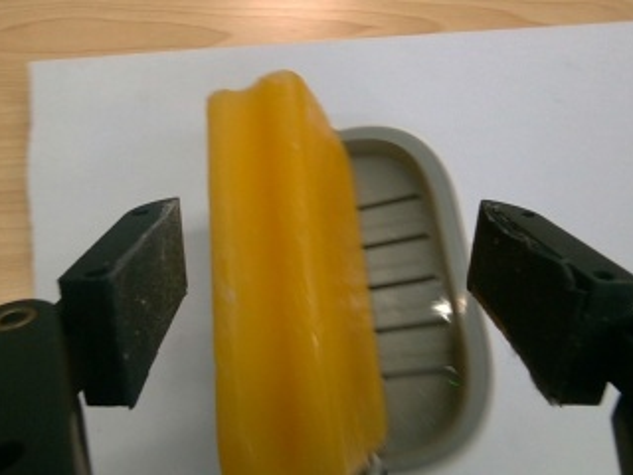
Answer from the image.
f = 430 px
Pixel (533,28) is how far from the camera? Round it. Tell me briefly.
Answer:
Close to 27 centimetres.
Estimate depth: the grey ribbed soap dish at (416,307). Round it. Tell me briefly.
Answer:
17 centimetres from the camera.
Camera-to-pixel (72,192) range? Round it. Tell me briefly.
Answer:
Depth: 19 centimetres.
